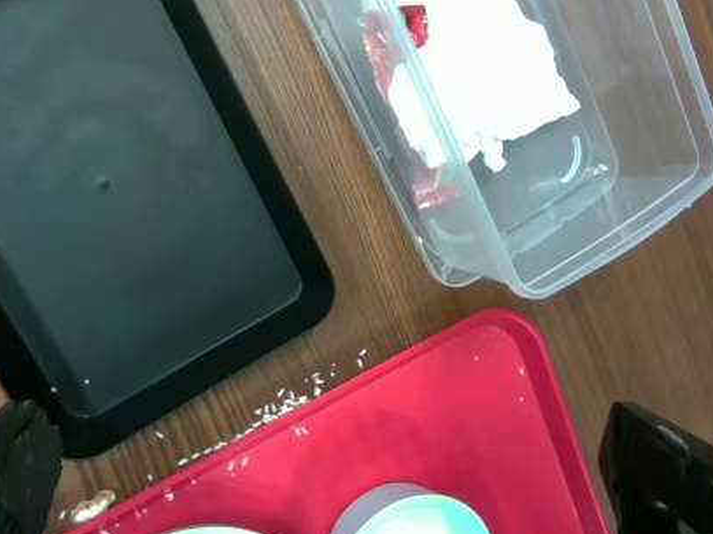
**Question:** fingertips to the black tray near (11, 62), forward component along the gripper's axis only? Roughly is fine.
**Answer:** approx. 27 centimeters

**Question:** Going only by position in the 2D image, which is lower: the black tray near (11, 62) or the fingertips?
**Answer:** the fingertips

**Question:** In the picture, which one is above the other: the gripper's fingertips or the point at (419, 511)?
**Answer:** the gripper's fingertips

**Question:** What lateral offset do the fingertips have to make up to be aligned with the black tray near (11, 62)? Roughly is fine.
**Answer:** 19 centimeters left

